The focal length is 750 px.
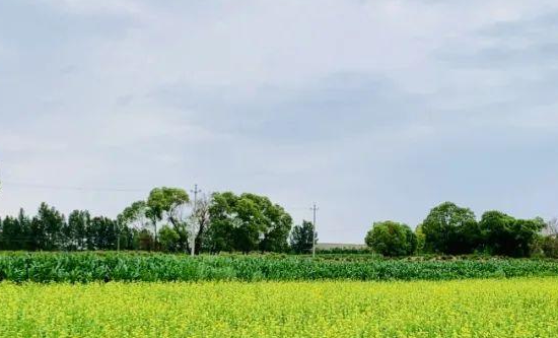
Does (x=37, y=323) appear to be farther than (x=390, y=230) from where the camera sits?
No

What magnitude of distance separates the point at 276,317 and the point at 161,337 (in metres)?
4.59

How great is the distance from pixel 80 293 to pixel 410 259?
36504 mm

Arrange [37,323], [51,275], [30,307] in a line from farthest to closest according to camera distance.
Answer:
[51,275] → [30,307] → [37,323]

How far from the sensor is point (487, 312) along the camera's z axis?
17.1m

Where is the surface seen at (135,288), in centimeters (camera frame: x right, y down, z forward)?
(-409, 341, 2140)

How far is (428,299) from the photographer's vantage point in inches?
782

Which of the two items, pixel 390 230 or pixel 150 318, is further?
pixel 390 230

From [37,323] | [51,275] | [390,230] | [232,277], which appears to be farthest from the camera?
[390,230]

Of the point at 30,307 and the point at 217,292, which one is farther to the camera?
the point at 217,292

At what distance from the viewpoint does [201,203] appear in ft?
258

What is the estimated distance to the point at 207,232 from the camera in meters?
78.6

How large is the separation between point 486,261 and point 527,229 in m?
15.1

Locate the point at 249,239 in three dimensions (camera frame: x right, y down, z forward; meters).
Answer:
(-3.13, 7.28, 78.36)

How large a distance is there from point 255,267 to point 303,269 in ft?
9.03

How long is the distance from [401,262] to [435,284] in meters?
13.7

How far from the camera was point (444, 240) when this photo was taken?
239 ft

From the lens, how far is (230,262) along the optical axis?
3342 centimetres

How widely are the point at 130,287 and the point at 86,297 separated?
4.43 m

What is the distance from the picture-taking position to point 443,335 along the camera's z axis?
13042mm

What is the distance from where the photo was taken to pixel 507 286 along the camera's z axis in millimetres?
27433

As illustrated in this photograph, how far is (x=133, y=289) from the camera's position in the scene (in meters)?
20.9

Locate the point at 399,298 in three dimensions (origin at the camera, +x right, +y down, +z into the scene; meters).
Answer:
(3.17, 3.44, 20.08)
